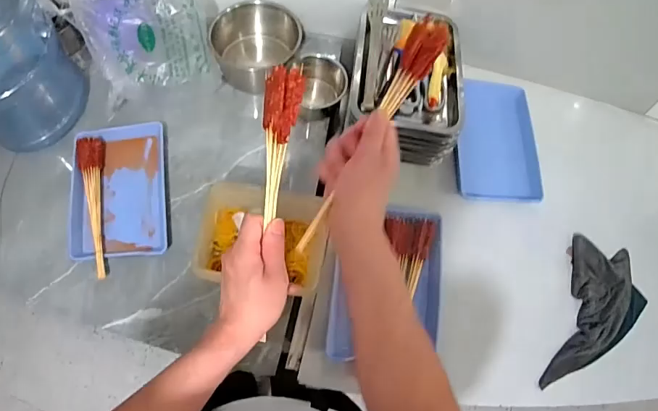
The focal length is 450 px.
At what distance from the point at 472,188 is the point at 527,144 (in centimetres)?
18.7

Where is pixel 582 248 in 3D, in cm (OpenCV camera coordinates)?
(54.7, 11.0, 84.7)

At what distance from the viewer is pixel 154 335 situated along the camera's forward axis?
2.523 feet

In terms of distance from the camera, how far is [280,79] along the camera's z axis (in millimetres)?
445

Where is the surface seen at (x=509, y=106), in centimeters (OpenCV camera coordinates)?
(42.0, -21.1, 95.1)

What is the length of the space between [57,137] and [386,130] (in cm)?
79.8

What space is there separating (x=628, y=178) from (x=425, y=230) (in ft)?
1.761

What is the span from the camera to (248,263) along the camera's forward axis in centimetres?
43.7

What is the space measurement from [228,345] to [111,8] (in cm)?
63.1

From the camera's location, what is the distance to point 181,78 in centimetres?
81.4

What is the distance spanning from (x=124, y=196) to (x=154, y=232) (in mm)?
102

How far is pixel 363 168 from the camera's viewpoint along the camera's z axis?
17.49 inches

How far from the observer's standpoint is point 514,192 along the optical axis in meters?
0.872

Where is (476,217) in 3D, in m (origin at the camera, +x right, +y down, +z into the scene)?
(0.290, 0.030, 0.843)

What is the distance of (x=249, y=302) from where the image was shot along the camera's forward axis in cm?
42.8

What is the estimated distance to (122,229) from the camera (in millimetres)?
802

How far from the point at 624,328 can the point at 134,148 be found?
1.148 m

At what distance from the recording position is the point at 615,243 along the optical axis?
87.2cm
